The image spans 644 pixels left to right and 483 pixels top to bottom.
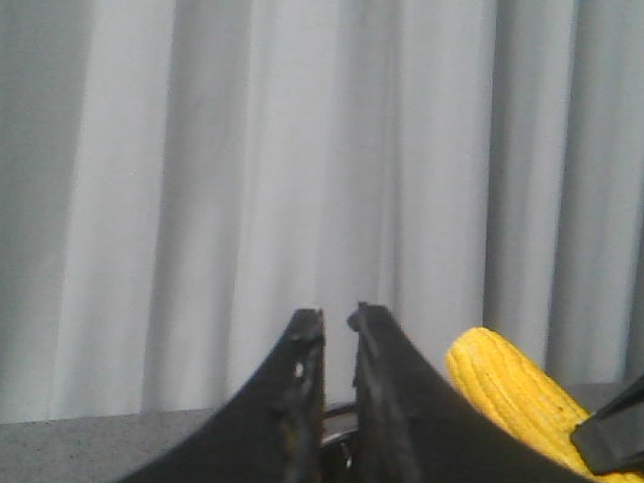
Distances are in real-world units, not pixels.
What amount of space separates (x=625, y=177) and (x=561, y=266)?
14.5cm

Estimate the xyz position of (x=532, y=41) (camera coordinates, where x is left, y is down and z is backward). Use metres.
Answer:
(-0.257, -0.244, -0.709)

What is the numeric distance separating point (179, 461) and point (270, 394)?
0.062 feet

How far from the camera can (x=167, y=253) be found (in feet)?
2.228

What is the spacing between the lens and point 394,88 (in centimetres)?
70.2

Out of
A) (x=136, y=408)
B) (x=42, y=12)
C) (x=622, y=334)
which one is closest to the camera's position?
(x=42, y=12)

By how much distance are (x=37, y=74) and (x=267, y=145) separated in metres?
0.248

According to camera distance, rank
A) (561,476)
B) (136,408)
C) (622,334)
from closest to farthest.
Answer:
1. (561,476)
2. (136,408)
3. (622,334)

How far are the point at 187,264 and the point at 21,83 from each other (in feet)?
0.837

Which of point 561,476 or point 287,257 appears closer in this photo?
point 561,476

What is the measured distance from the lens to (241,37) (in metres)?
0.667

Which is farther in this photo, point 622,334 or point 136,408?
point 622,334

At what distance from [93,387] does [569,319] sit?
608mm

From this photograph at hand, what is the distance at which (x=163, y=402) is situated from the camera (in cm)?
71.1

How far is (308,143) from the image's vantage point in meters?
0.679

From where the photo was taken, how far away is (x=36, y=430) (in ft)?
2.193

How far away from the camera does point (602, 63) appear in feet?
2.465

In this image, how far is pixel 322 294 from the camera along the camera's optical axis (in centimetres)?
71.0

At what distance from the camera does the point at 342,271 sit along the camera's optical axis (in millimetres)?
709

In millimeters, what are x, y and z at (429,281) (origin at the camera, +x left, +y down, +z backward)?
(-134, 50, -742)

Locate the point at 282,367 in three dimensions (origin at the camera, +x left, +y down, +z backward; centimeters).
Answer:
(0.6, 1.9, -9.1)

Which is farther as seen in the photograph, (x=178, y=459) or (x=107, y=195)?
(x=107, y=195)

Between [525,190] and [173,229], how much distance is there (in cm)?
43.3
